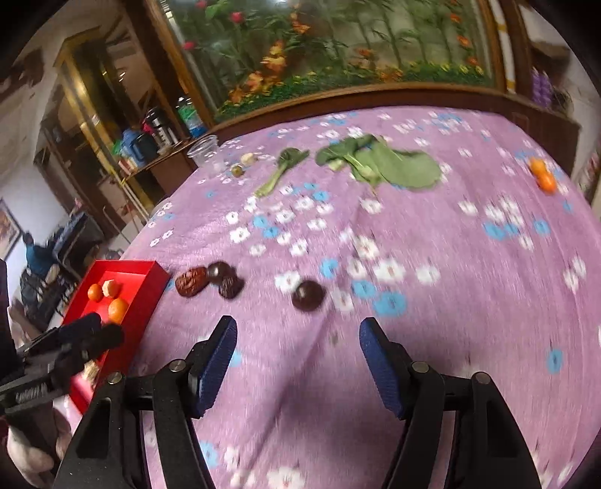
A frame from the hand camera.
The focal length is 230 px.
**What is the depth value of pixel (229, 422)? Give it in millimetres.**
139 millimetres or so.

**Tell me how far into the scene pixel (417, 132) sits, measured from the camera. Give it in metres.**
0.357 metres, roughly.

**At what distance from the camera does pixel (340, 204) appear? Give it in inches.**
Looks like 10.5 inches.

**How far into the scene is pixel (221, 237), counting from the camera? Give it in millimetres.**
Estimated at 300 millimetres.

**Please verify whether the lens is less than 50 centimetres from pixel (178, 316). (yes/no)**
Yes

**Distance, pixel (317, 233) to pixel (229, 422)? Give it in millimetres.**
My estimate is 201 millimetres.

